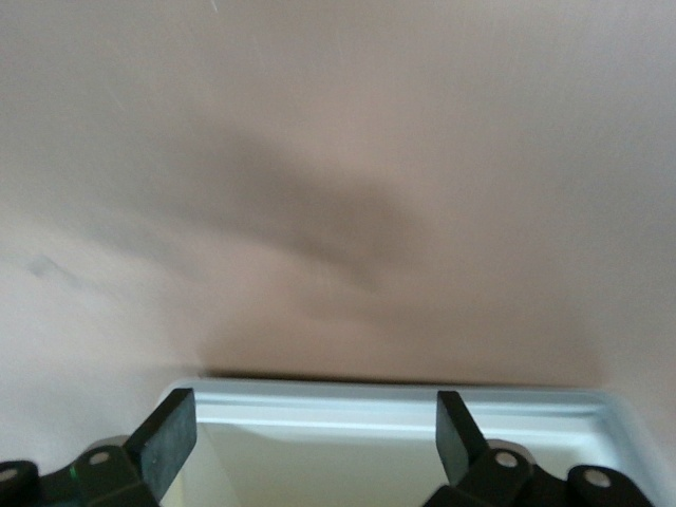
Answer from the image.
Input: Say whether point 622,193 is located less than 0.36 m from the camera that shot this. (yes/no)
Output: yes
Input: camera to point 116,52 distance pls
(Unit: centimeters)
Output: about 15.0 cm
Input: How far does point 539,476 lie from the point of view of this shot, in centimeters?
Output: about 10.2 cm
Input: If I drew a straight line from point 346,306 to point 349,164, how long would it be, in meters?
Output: about 0.084 m
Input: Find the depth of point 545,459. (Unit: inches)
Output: about 9.9 in
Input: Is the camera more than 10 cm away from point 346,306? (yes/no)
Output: yes
